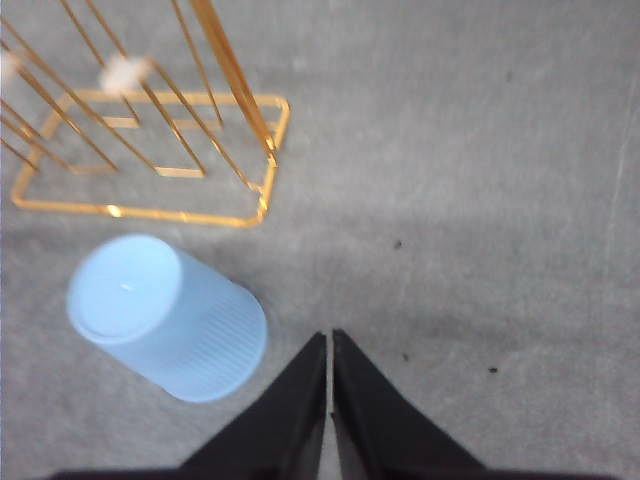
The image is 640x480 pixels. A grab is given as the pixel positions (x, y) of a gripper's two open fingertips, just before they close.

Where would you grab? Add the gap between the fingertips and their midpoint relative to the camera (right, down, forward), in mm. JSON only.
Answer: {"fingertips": [[115, 383], [210, 248]], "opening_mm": 84, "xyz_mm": [-88, 40, 245]}

